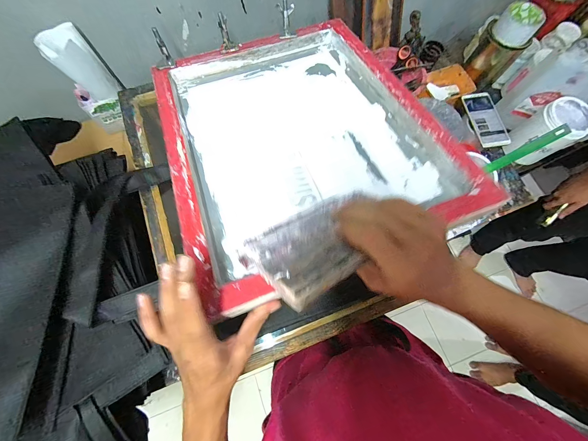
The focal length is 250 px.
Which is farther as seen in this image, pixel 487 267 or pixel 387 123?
pixel 487 267

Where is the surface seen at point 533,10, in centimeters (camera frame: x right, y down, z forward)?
(55.0, -48.2, 58.2)

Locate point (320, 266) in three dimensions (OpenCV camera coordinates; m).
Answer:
(0.021, 0.037, 0.201)

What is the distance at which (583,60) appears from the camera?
0.52m

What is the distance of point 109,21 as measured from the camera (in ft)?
1.77

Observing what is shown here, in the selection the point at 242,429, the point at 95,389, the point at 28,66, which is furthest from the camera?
the point at 242,429

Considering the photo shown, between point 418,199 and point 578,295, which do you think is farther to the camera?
point 578,295

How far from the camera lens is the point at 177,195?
354 millimetres

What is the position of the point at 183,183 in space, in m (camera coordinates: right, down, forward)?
(-0.158, -0.053, 0.363)

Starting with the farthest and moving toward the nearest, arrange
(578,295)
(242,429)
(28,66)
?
(578,295)
(242,429)
(28,66)

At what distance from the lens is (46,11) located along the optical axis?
51.4cm

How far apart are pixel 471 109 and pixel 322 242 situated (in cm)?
68.0

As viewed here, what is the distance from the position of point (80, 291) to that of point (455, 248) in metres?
1.52

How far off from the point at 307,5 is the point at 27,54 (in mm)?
640

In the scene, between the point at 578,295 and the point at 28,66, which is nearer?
the point at 28,66

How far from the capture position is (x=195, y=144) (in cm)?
43.8

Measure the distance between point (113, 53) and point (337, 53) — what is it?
51.4cm

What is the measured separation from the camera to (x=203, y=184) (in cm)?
39.7

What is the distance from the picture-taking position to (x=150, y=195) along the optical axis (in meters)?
0.47

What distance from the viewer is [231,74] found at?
532mm

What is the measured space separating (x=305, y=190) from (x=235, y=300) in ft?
0.61

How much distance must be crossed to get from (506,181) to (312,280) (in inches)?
28.34

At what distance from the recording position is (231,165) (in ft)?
1.37
